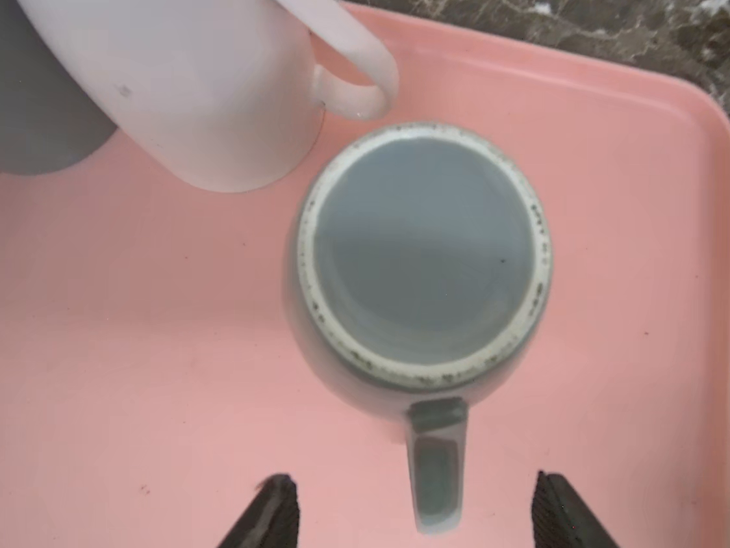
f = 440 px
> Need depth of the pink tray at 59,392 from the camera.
From the lens, the pink tray is about 17.3 cm away.
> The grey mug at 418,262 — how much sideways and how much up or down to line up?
In its own frame, the gripper should go toward the grey mug at 418,262 by 0.2 cm to the right and 4.5 cm up.
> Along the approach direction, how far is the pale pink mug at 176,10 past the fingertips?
The pale pink mug at 176,10 lies ahead of the gripper tips, along the gripper axis, by 6.3 cm.
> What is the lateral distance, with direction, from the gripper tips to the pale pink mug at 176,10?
Laterally, the pale pink mug at 176,10 lies away from the gripper tips by 5.9 cm to the left.
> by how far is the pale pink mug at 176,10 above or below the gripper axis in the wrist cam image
In the end effector frame, the vertical misalignment between the approach axis and the pale pink mug at 176,10 is 9.0 cm up.
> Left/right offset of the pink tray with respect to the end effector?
The lateral move that lines the hand up with the pink tray is 14.0 cm to the left.
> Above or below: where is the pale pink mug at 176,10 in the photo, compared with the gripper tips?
The pale pink mug at 176,10 appears above the gripper tips in the photo.
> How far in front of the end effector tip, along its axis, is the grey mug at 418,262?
In the gripper's forward direction, the gap from the tips to the grey mug at 418,262 measures 2.0 cm.
